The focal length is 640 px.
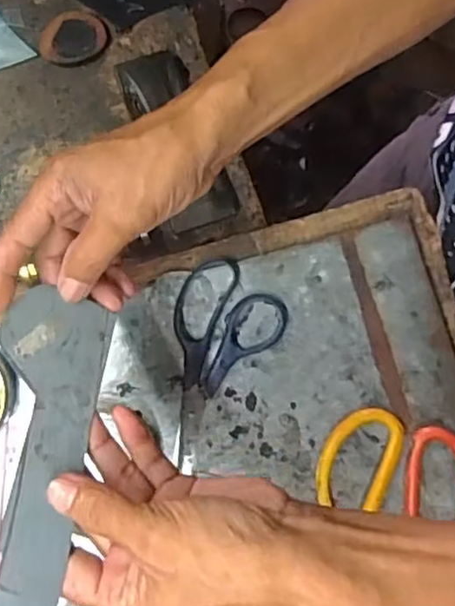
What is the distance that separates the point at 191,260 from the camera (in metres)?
0.48

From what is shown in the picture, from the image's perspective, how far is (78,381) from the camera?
34.6 centimetres

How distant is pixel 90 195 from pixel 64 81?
0.772 ft

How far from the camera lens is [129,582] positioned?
32.2 cm

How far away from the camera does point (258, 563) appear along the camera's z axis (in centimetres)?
30.5

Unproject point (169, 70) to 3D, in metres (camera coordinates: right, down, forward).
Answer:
(-0.049, -0.196, 0.508)

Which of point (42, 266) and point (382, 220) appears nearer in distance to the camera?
point (42, 266)

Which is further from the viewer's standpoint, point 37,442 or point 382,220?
point 382,220

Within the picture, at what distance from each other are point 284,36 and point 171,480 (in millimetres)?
245

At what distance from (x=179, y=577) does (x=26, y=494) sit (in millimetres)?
84

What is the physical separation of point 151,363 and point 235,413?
7.0cm

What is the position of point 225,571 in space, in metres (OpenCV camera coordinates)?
(-0.004, 0.111, 0.304)

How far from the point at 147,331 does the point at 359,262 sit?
0.16m

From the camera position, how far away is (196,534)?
30.6 cm

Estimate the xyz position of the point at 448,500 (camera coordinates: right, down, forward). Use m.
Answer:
(0.144, 0.127, 0.496)

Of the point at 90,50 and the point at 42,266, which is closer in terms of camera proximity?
the point at 42,266

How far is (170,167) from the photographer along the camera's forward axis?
12.41 inches

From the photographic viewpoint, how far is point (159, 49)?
1.712ft

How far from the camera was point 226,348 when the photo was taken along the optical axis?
1.553ft

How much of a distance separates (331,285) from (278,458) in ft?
0.42

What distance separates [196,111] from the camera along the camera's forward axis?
12.76 inches
